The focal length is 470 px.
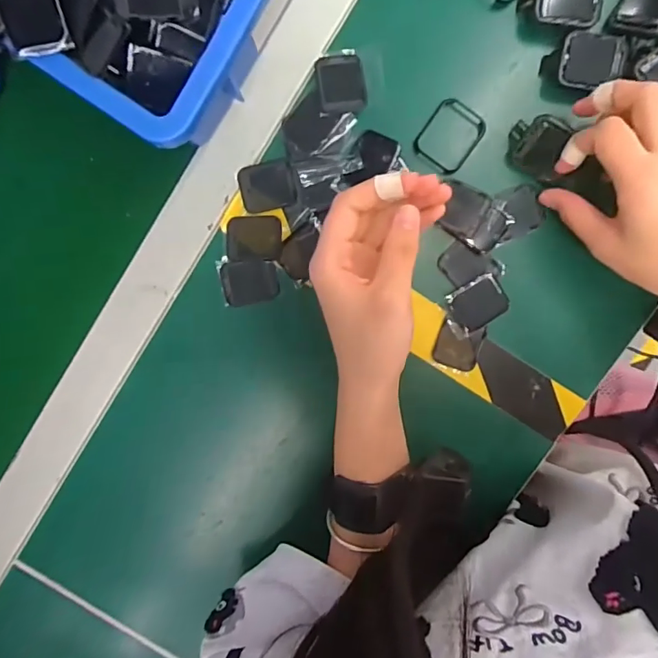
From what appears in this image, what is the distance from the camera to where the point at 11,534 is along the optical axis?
0.375m

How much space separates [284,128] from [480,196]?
0.147 metres

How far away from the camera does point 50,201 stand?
522 millimetres

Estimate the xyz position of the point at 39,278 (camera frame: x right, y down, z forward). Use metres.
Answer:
(-0.347, -0.060, 0.569)

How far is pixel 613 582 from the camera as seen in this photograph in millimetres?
219

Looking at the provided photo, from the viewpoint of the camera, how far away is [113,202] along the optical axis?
0.633 m

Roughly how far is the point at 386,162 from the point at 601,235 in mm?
147

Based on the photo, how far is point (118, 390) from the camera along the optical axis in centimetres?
36.2

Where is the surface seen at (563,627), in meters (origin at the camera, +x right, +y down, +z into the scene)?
(0.106, 0.135, 0.214)

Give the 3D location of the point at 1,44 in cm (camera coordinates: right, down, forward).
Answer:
(-17.9, -15.5, 25.9)

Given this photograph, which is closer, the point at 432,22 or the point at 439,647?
the point at 439,647

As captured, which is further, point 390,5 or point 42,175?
point 42,175

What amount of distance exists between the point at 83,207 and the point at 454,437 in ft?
1.674

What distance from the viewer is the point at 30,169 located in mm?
456

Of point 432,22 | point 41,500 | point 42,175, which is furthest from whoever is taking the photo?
point 42,175

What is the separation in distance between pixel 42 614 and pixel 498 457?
39.3 centimetres

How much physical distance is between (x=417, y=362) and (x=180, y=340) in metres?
0.180

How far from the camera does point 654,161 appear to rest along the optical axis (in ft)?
0.861

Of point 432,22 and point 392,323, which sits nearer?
point 392,323

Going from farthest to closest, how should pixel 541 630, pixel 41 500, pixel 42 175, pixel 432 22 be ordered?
pixel 42 175 → pixel 41 500 → pixel 432 22 → pixel 541 630

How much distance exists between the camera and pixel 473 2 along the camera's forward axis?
325mm

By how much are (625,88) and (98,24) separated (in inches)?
11.99

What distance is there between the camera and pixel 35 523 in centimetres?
37.5
